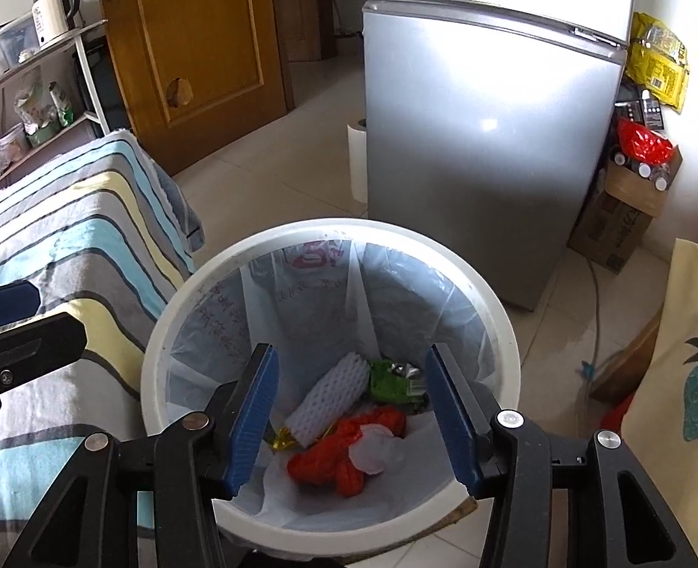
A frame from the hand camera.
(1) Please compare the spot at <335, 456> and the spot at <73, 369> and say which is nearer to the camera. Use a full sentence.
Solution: Of the spot at <335, 456> and the spot at <73, 369>, the lower depth value goes to the spot at <73, 369>.
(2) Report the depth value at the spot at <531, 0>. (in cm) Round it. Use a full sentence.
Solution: The spot at <531, 0> lies at roughly 33 cm from the camera.
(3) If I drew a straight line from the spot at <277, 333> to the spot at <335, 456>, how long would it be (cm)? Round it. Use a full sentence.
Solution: The spot at <335, 456> lies at a distance from the spot at <277, 333> of about 12 cm.
